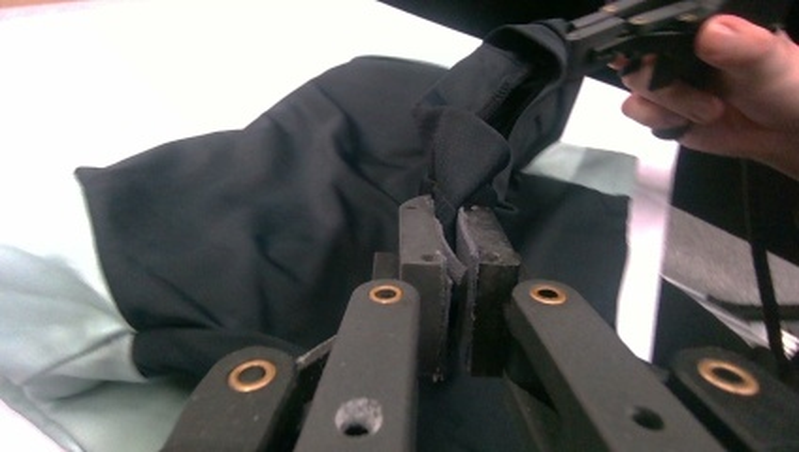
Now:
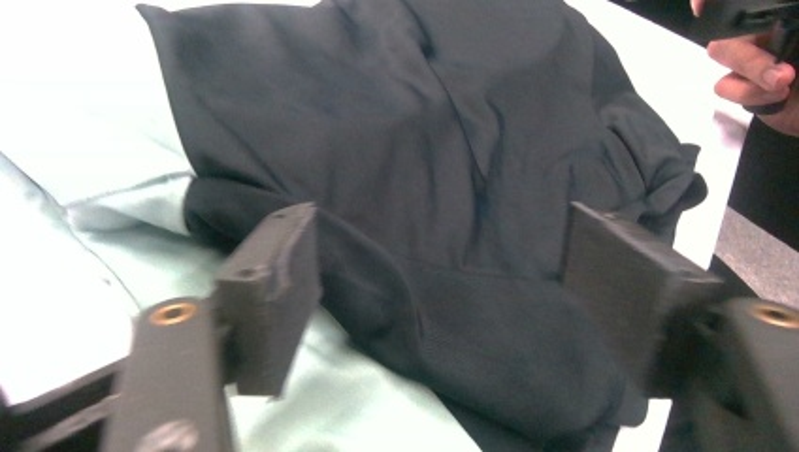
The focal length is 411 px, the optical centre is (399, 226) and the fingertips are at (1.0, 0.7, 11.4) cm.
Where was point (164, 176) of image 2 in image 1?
[107, 337]
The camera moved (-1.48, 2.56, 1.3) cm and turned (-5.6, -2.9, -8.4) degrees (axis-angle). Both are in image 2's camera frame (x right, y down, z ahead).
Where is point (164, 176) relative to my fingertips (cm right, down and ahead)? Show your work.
Match in image 1: (107, 337)
Lens distortion: small
With the camera's turn undone = (107, 337) rotated by (5.6, 2.9, 8.4) degrees = (132, 252)
Disparity in y = 252 - 176 = 76 px
Pixels from centre = 252 - 226 = 26 px
Depth = (focal length * move down - pixels from centre * move ahead) / disparity = (411 * 2.56 - 26 * 1.3) / 76 = (1052.16 - 33.8) / 76 = 1018.36 / 76 = 13.4 cm
Right of the camera = (x - centre x) * depth / focal length = (164 - 399) * 13.4 / 411 = -7.7 cm
Down from the camera = (y - centre y) * depth / focal length = (176 - 226) * 13.4 / 411 = -1.6 cm
From the fingertips = (right, down, depth) - fingertips = (-7.7, -1.6, 13.4) - (1.0, 0.7, 11.4) = (-8.7, -2.3, 2.0) cm
Between the fingers? no
